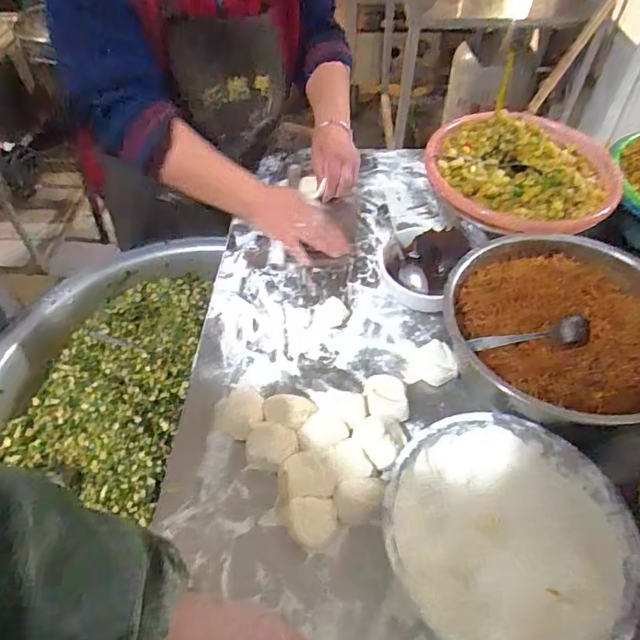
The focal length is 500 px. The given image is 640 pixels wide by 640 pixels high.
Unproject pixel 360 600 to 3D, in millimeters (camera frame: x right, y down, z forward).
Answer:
(38, 262, 471)

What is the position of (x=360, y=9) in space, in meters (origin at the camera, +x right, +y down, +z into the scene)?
(0.185, -1.403, 2.279)

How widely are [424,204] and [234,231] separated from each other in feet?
1.050

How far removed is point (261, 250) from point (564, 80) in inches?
63.47

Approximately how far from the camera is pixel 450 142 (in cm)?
75.2

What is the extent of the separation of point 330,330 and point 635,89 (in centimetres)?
198.8

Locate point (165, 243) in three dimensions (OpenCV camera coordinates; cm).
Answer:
(-31.9, -15.9, 104.7)

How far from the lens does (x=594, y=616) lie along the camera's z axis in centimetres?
41.2

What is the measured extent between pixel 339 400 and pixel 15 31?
1.795 metres

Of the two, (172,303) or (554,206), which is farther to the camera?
(172,303)

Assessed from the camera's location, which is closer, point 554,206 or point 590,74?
point 554,206

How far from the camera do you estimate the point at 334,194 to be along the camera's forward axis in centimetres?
88.1

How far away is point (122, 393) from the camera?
0.871 m

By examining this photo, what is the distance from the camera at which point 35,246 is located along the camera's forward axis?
2.145 m

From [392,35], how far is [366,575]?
2460mm

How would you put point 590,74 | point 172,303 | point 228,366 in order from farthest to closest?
point 590,74 > point 172,303 > point 228,366

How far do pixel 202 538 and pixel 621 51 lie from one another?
209.5cm

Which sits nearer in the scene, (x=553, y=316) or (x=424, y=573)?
(x=424, y=573)

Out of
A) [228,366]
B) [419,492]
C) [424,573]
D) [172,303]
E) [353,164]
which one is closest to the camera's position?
[424,573]

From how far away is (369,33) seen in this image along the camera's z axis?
2.426 meters

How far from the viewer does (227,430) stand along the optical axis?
1.906ft

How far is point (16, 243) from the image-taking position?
2117 millimetres

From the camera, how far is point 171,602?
359 millimetres
